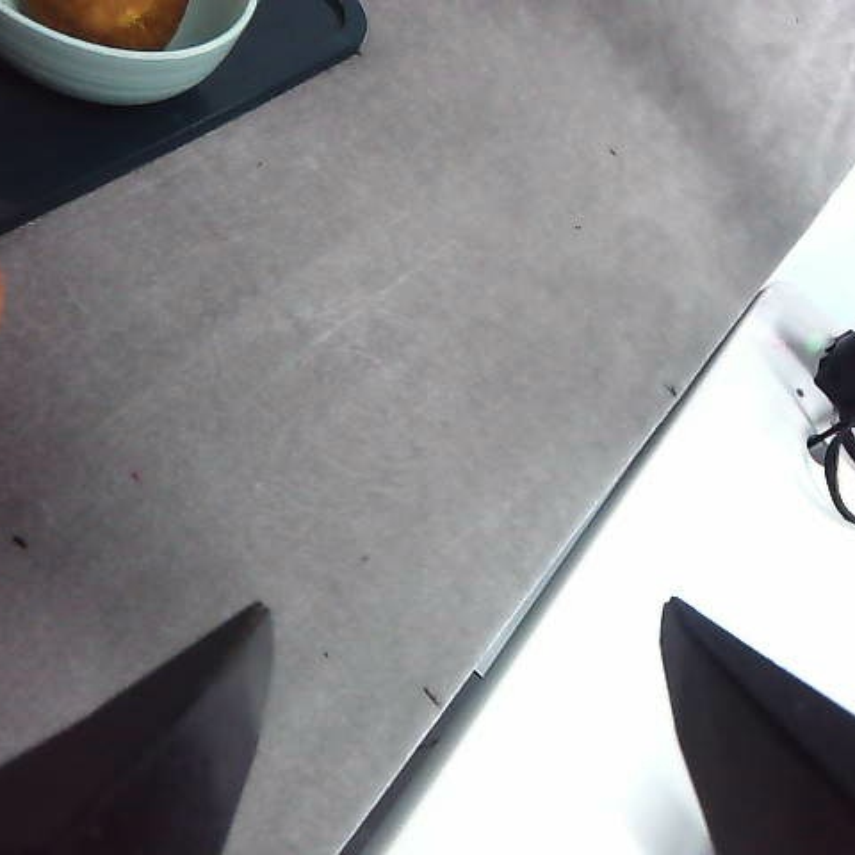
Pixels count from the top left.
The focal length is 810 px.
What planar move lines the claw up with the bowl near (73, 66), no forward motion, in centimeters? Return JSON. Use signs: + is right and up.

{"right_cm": -14.9, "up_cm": 9.1}

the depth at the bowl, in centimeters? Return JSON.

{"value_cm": 30.4}

